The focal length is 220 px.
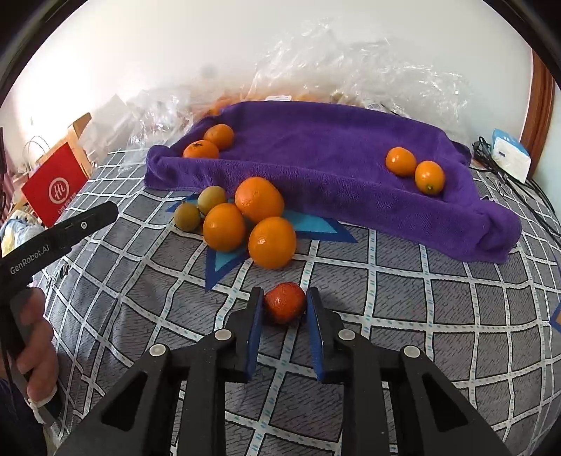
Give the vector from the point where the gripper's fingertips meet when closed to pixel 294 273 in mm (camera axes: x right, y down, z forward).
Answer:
(5, -14, 10)

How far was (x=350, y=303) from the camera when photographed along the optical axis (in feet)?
0.40

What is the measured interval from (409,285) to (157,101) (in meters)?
0.51

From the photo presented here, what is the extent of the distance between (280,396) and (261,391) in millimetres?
11

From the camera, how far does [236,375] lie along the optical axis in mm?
62

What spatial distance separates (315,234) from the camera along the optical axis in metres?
0.16

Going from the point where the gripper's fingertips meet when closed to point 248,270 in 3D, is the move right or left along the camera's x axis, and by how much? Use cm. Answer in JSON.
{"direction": "left", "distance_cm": 2.6}

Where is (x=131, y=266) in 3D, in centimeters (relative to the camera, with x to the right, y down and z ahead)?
(-13.1, 2.3, 14.9)

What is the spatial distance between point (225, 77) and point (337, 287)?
1.701 feet

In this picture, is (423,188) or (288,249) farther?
(423,188)

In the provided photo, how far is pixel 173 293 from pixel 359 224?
146mm

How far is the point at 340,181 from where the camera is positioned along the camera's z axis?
144mm

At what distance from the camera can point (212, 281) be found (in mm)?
138

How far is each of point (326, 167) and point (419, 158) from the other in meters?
0.13

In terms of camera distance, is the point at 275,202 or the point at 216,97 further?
the point at 216,97

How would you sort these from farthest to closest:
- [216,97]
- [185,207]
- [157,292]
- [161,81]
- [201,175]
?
[161,81], [216,97], [201,175], [185,207], [157,292]

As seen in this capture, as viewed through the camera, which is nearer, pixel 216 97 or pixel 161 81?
pixel 216 97

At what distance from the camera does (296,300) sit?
10.6 cm

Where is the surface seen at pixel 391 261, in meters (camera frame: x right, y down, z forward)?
(0.075, 0.016, 0.139)

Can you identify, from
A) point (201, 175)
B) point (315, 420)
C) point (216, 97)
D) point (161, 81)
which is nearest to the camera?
point (315, 420)

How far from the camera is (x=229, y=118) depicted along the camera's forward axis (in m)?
0.28

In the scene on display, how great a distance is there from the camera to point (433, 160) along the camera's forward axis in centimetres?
21.0

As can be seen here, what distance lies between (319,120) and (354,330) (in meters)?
0.29

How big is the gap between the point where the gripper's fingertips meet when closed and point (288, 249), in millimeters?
30

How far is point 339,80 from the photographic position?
0.32 metres

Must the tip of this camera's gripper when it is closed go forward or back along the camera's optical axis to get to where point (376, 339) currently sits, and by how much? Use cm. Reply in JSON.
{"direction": "back", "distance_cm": 2.4}

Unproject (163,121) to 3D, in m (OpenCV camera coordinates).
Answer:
(-0.227, -0.218, 0.311)
